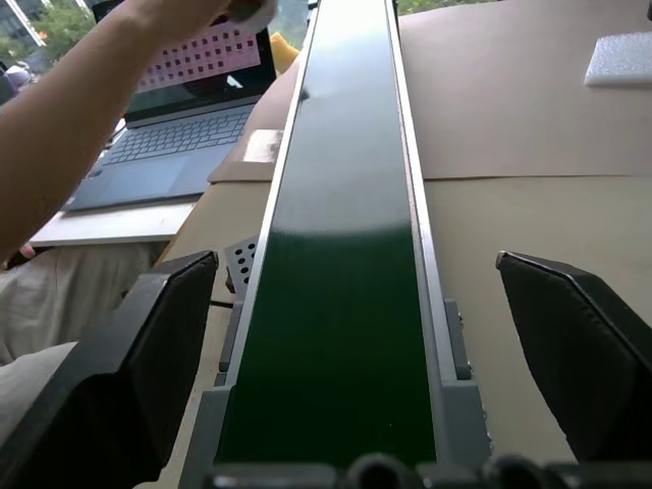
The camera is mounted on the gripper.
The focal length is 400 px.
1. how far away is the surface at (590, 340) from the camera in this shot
6.9 centimetres
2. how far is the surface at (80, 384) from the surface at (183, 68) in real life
71.3 centimetres
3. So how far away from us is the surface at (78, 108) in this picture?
29.0 centimetres
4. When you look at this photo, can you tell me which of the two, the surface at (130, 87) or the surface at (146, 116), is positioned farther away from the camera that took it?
the surface at (146, 116)
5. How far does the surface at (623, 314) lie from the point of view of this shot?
6.8 centimetres
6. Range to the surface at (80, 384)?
5.8 centimetres
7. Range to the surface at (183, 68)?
66.5 centimetres
